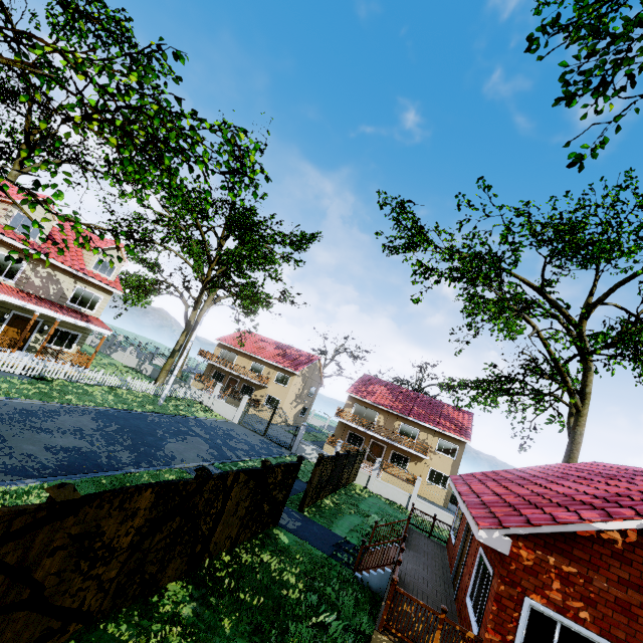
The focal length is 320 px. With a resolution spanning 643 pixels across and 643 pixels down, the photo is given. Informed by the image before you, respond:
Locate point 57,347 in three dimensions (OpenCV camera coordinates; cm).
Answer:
(-1789, 174, 2181)

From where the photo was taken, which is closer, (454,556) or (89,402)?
(454,556)

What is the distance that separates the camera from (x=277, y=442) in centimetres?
2864

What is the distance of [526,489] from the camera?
396 inches

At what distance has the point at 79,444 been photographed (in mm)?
12391

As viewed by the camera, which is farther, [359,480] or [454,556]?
[359,480]

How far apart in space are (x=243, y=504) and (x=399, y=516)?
1464 cm

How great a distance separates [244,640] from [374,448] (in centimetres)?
3007

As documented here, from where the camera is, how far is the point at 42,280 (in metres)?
20.0

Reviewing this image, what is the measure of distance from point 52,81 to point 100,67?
959 millimetres

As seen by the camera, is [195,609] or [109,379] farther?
[109,379]

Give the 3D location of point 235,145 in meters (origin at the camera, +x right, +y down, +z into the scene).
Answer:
(-1.06, -2.18, 3.98)

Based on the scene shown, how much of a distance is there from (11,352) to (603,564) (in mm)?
26121

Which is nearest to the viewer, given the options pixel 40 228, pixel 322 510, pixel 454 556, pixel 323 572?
pixel 40 228

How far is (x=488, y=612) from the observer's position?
6793mm

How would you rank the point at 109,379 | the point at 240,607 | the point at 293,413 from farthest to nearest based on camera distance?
the point at 293,413, the point at 109,379, the point at 240,607

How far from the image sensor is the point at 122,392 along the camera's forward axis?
2236 centimetres

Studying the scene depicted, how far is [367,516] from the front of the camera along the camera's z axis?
17828 millimetres

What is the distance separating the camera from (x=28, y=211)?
60.6 ft

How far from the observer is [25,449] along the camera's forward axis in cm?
1046

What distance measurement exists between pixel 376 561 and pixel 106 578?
8.22 m

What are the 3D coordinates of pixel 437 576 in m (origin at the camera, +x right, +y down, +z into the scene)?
(4.12, 9.04, 11.41)

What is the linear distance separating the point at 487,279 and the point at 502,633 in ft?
60.9
